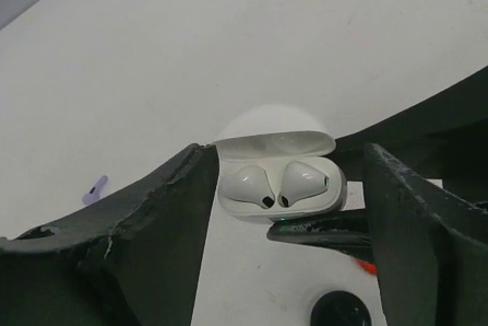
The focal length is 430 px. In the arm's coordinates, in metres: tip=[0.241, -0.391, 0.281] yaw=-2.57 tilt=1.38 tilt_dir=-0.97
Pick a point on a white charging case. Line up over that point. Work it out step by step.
White charging case: at (268, 151)
Where the gripper would land: (289, 161)
Error right in the image: about -0.008 m
Error up in the image: about 0.004 m
Image right, in the arm's axes = (cos(yaw), sin(yaw)) = (cos(-2.57), sin(-2.57)) = (-0.841, -0.541)
Image up, in the arm's axes = (-sin(yaw), cos(yaw)) = (0.541, -0.841)
Move = error right * image right + error up * image up = -0.008 * (-0.841, -0.541) + 0.004 * (0.541, -0.841) = (0.009, 0.001) m
Goal = tip + move = (0.241, -0.391) + (0.009, 0.001) = (0.250, -0.390) m
Distance to move = sqrt(0.009^2 + 0.001^2) = 0.009 m
Already lined up (within 0.02 m)? 0.009 < 0.02, so yes
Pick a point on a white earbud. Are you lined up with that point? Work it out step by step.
White earbud: at (304, 182)
Where the gripper would land: (289, 161)
Error right in the image: about 0.005 m
Error up in the image: about -0.008 m
Image right, in the arm's axes = (cos(yaw), sin(yaw)) = (cos(-2.57), sin(-2.57)) = (-0.841, -0.541)
Image up, in the arm's axes = (-sin(yaw), cos(yaw)) = (0.541, -0.841)
Move = error right * image right + error up * image up = 0.005 * (-0.841, -0.541) + (-0.008) * (0.541, -0.841) = (-0.009, 0.004) m
Goal = tip + move = (0.241, -0.391) + (-0.009, 0.004) = (0.232, -0.387) m
Distance to move = sqrt((-0.009)^2 + 0.004^2) = 0.010 m
Lined up (within 0.02 m)? 0.010 < 0.02, so yes
